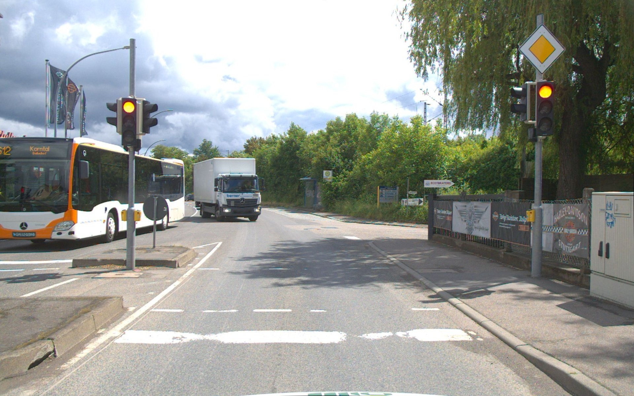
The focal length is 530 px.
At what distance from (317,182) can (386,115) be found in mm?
9589

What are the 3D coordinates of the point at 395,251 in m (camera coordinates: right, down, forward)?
(1.88, 1.38, 13.62)

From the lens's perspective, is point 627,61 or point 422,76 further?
point 422,76

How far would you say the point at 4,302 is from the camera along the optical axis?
252 inches

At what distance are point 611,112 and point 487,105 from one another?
17.0 feet

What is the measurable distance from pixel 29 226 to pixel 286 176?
48.6 metres

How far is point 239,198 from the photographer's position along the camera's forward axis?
98.3 feet

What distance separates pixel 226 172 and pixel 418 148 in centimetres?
1272

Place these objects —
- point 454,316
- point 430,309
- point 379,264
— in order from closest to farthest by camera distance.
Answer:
point 454,316 < point 430,309 < point 379,264

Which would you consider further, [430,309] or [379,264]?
[379,264]

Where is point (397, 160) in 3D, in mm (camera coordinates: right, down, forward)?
(5199, -2253, 36951)

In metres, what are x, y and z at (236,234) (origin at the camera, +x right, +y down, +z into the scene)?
(-3.22, 1.43, 20.06)

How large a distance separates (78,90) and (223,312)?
30.0 m

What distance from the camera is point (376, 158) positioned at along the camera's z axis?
125 feet

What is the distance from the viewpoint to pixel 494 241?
1316 cm

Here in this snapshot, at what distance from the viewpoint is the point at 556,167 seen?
69.3ft

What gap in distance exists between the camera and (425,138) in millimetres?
35097

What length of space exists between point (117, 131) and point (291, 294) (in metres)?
4.63

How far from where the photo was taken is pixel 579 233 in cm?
846

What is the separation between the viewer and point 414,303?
746cm

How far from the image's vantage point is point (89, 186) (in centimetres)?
1541

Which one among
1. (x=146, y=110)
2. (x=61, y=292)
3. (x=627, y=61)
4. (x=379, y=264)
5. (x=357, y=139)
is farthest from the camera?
(x=357, y=139)

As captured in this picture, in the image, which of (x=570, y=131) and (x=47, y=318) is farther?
(x=570, y=131)
